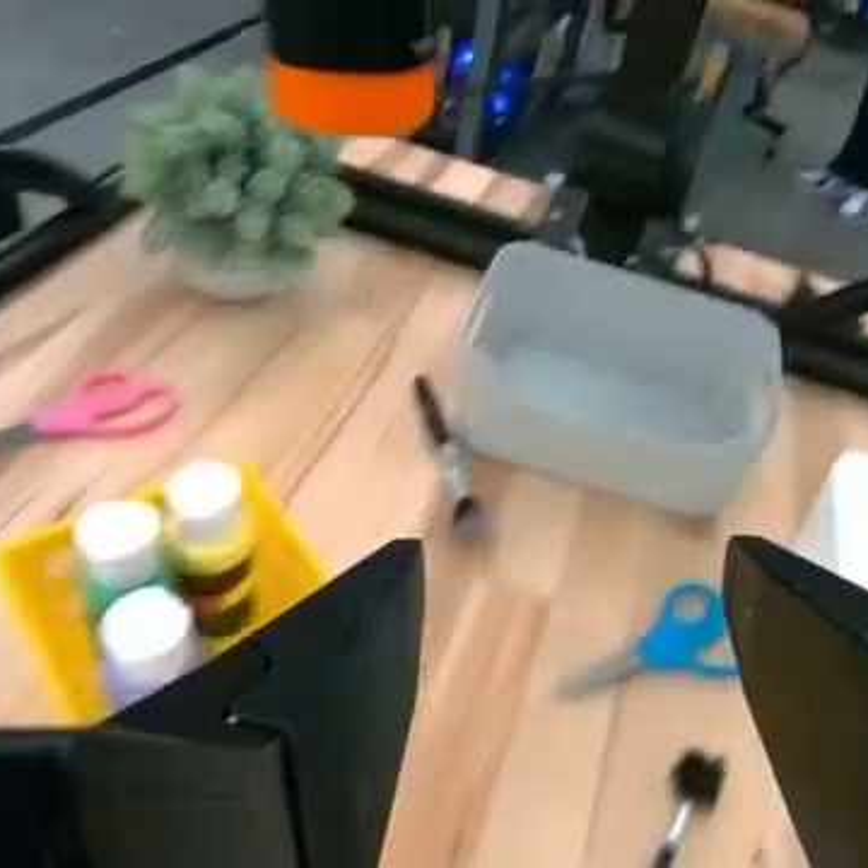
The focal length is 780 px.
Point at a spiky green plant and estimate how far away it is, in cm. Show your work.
Location: (235, 182)
Edges: (124, 160), (335, 174)
Apparent size = sqrt((335 - 124)^2 + (174 - 160)^2) = 211 px
Real size: about 12.9 cm
Distance = focal length * real size / apparent size = 780 * 12.9 / 211 = 47.7 cm
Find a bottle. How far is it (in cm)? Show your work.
Location: (203, 493)
Edges: (173, 552), (255, 546)
Apparent size = sqrt((255 - 173)^2 + (552 - 546)^2) = 82 px
Real size: about 3.2 cm
Distance = focal length * real size / apparent size = 780 * 3.2 / 82 = 30.4 cm
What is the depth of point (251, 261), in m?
0.505
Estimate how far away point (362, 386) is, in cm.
52.2
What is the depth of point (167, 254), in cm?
50.9
